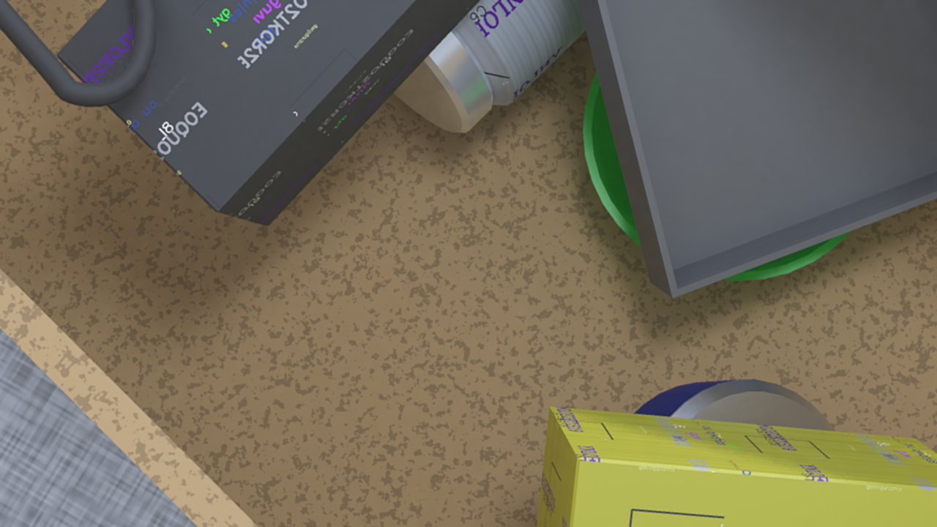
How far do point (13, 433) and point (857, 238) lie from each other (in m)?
0.312

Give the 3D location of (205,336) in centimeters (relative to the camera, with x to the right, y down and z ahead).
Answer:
(-9.4, 2.6, 72.5)

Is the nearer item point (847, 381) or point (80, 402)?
point (80, 402)

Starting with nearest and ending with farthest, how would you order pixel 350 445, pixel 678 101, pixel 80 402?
1. pixel 80 402
2. pixel 678 101
3. pixel 350 445

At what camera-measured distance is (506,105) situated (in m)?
0.745

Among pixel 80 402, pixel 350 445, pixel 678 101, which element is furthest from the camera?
pixel 350 445

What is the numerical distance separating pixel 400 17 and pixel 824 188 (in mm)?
182

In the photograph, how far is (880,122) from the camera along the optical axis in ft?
2.287

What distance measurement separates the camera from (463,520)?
71.0 cm

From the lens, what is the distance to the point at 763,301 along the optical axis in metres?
0.729

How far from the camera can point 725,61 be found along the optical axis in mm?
674

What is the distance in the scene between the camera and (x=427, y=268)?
2.398 ft

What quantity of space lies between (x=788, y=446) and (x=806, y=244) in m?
0.106

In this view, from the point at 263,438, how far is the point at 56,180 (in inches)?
4.81

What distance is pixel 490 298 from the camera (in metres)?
0.728

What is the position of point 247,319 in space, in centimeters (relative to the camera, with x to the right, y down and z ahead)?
(-8.0, 2.0, 72.6)

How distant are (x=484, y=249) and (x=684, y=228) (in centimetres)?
8.2

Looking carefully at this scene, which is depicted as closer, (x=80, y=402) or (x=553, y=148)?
(x=80, y=402)

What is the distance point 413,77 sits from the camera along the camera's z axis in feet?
2.286

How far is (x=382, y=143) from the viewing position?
0.741 metres

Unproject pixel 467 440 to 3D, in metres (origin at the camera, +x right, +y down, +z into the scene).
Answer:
(0.000, 0.063, 0.717)

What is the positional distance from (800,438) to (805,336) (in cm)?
11.8

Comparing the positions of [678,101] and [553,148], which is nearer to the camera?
[678,101]
